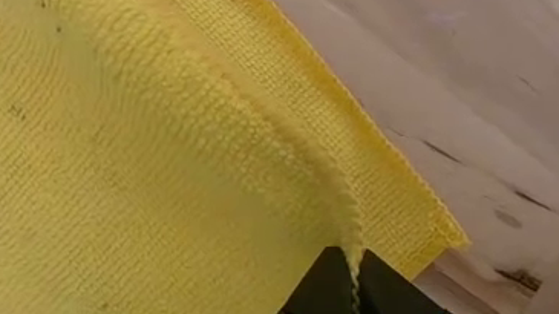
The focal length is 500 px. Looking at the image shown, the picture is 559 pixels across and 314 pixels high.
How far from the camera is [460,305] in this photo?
148 millimetres

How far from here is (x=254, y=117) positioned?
13.5 centimetres

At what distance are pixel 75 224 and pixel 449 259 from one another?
10.9 cm

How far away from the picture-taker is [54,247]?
13.9cm

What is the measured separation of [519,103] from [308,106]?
6.7 centimetres

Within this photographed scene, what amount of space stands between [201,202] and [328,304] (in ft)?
0.229

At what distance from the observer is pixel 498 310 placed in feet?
0.488

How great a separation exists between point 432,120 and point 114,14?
0.094 metres

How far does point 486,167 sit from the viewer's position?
14.9cm

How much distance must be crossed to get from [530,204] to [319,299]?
102 mm

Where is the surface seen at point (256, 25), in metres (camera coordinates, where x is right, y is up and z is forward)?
(-0.006, 0.037, 0.141)

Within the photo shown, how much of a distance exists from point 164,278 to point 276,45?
0.072 m

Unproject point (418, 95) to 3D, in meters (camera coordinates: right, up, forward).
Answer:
(0.042, 0.018, 0.149)

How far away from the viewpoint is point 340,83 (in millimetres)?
148

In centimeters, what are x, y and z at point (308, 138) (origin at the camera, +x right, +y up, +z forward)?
(0.8, 0.5, 13.9)

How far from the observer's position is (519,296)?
14.9 cm

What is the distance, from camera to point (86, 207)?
0.454ft

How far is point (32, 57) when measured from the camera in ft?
0.449
